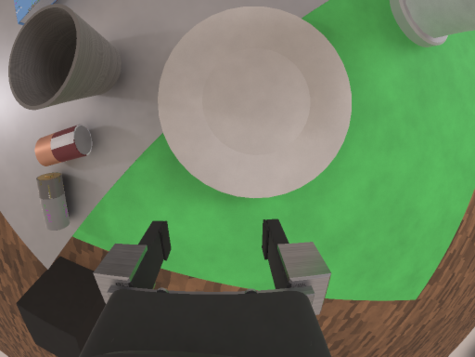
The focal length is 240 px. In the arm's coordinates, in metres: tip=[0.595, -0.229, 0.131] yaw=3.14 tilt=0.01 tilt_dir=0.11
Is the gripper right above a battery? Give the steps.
Battery: pixel (64, 145)
Where the gripper would land: (221, 189)
Error right in the picture ≈ -0.151 m
Error up in the picture ≈ 0.057 m
Picture right, in the arm's axes = (cos(yaw), sin(yaw)) = (cos(3.14), sin(3.14)) = (-1.000, 0.002)
Picture up, in the arm's axes = (-sin(yaw), cos(yaw)) = (-0.002, -1.000)
Move = error right × picture right + error up × picture up = -0.151 × (-1.000, 0.002) + 0.057 × (-0.002, -1.000) = (0.151, -0.057) m
New position = tip + move = (0.595, -0.229) + (0.151, -0.057) = (0.746, -0.286) m
Distance to move = √(0.151² + (-0.057)²) = 0.161 m
Lined up (within 0.02 m)? 0.161 ≥ 0.02, so no
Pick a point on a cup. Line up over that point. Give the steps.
Cup: pixel (54, 57)
Where the gripper would land: (221, 189)
Error right in the picture ≈ -0.152 m
Error up in the picture ≈ 0.143 m
Picture right, in the arm's axes = (cos(yaw), sin(yaw)) = (cos(3.14), sin(3.14)) = (-1.000, 0.002)
Picture up, in the arm's axes = (-sin(yaw), cos(yaw)) = (-0.002, -1.000)
Move = error right × picture right + error up × picture up = -0.152 × (-1.000, 0.002) + 0.143 × (-0.002, -1.000) = (0.152, -0.143) m
New position = tip + move = (0.595, -0.229) + (0.152, -0.143) = (0.747, -0.372) m
Distance to move = √(0.152² + (-0.143)²) = 0.209 m
Lined up to begin with (within 0.02 m)? 0.209 ≥ 0.02, so no
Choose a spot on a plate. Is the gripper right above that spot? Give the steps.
Plate: pixel (254, 101)
Where the gripper would land: (221, 189)
Error right in the picture ≈ 0.033 m
Error up in the picture ≈ 0.085 m
Picture right, in the arm's axes = (cos(yaw), sin(yaw)) = (cos(3.14), sin(3.14)) = (-1.000, 0.002)
Picture up, in the arm's axes = (-sin(yaw), cos(yaw)) = (-0.002, -1.000)
Move = error right × picture right + error up × picture up = 0.033 × (-1.000, 0.002) + 0.085 × (-0.002, -1.000) = (-0.033, -0.085) m
New position = tip + move = (0.595, -0.229) + (-0.033, -0.085) = (0.562, -0.314) m
Distance to move = √((-0.033)² + (-0.085)²) = 0.091 m
Lined up (within 0.02 m)? 0.091 ≥ 0.02, so no
